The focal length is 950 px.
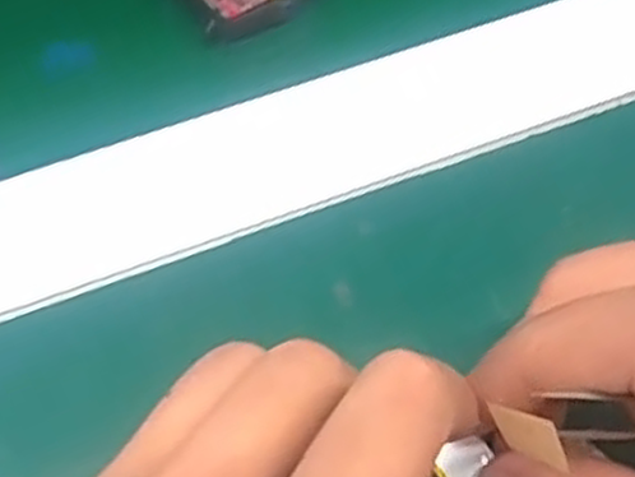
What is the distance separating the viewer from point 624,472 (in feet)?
0.653

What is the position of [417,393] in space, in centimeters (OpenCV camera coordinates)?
(1.8, 2.8, 17.1)

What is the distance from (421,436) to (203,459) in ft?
0.131

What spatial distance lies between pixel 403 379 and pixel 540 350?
37 mm

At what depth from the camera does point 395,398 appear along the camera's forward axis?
0.170m

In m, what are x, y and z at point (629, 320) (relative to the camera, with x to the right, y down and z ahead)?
(0.059, 0.016, 0.178)

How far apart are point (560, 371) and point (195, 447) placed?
74 mm

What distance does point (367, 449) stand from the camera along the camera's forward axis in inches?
6.41

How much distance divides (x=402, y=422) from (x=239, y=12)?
17.1cm

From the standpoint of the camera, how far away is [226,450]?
6.85 inches

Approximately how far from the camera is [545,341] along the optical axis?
0.636 ft

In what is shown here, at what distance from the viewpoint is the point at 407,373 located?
17.4 centimetres

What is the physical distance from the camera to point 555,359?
0.191 metres

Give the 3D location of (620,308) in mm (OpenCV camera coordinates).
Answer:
(58, 13, 181)

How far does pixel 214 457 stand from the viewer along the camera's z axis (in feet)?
0.566

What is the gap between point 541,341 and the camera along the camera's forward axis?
19.5cm
